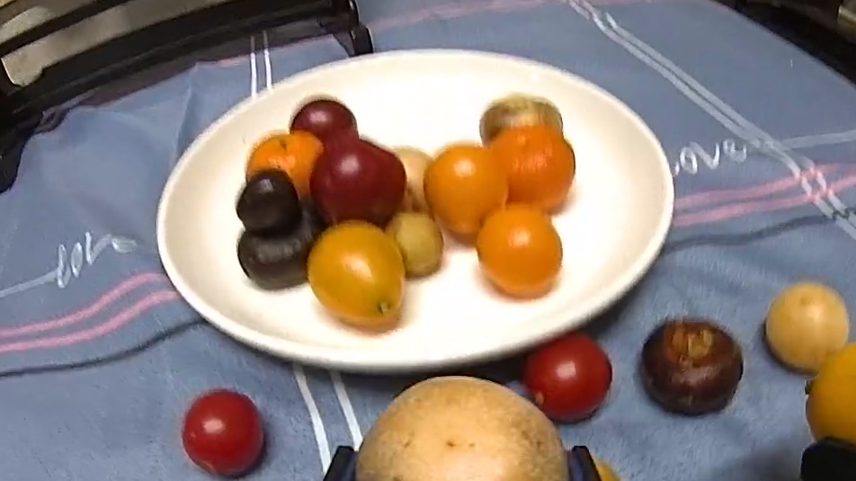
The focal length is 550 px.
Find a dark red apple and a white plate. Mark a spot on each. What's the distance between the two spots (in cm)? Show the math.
Dark red apple: at (357, 183), depth ≈ 21.7 cm
White plate: at (426, 102), depth ≈ 33.8 cm
Difference in the image plane ≈ 8.7 cm
Depth difference = 33.8 - 21.7 = 12.1 cm
Straight-line distance = sqrt(difference in the image plane^2 + depth difference^2) = sqrt(8.7^2 + 12.1^2) = 14.9 cm
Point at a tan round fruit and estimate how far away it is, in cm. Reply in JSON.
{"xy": [461, 471], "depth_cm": 10.0}
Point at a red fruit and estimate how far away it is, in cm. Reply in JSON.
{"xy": [222, 435], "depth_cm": 17.5}
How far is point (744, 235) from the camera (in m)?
0.264
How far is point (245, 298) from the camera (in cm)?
23.2
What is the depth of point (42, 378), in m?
0.210
